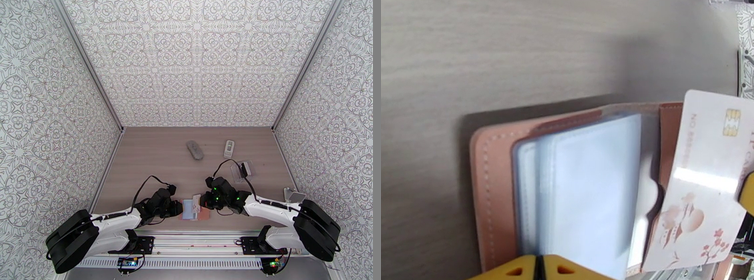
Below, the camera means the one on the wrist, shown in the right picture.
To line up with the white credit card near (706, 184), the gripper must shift right.
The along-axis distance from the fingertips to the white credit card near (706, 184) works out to 2.0 cm.
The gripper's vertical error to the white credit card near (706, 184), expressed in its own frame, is 1.9 cm up.
